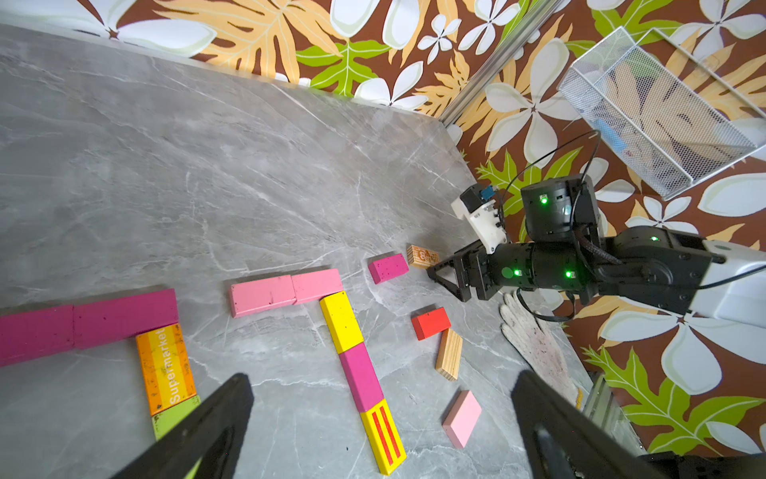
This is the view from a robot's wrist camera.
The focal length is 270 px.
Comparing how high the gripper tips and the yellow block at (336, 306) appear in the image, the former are lower.
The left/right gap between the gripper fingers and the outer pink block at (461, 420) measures 0.102 m right.
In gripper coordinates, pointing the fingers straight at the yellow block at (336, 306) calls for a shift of 0.052 m left and 0.123 m down.
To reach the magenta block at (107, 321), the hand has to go left.
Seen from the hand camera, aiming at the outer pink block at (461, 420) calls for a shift down.
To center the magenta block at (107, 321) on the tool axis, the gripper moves 0.208 m left and 0.058 m down.
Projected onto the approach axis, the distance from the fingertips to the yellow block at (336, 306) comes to 0.184 m.
